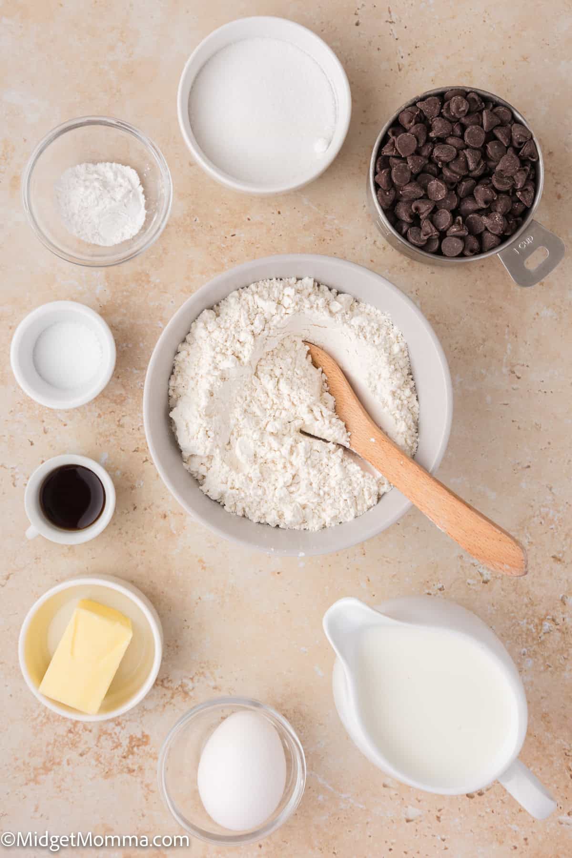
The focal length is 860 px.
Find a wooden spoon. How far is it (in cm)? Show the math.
Pixel: (419, 480)
Endpoints: (306, 344), (524, 574)
Size in pixels = √((524 − 306)² + (574 − 344)²) = 317 px
True size ≈ 14.7 cm
Distance = focal length × true size ÷ size in pixels = 860 × 14.7 ÷ 317 = 39.9 cm
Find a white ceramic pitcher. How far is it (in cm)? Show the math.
Pixel: (431, 617)
Endpoints: (335, 602), (555, 803)
Size in pixels = √((555 − 335)² + (803 − 602)²) = 298 px
True size ≈ 13.7 cm
Distance = focal length × true size ÷ size in pixels = 860 × 13.7 ÷ 298 = 39.5 cm
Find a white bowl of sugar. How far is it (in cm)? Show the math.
Pixel: (263, 106)
Endpoints: (241, 18), (286, 189)
Size in pixels = √((286 − 241)² + (189 − 18)²) = 177 px
True size ≈ 9.0 cm
Distance = focal length × true size ÷ size in pixels = 860 × 9.0 ÷ 177 = 43.7 cm
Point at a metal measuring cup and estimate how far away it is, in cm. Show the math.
Pixel: (507, 247)
Endpoints: (375, 141), (554, 268)
Size in pixels = √((554 − 375)² + (268 − 141)²) = 219 px
True size ≈ 10.9 cm
Distance = focal length × true size ÷ size in pixels = 860 × 10.9 ÷ 219 = 42.8 cm
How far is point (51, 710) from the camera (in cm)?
45.0
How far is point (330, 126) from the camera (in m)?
0.437
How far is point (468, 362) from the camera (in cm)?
45.8
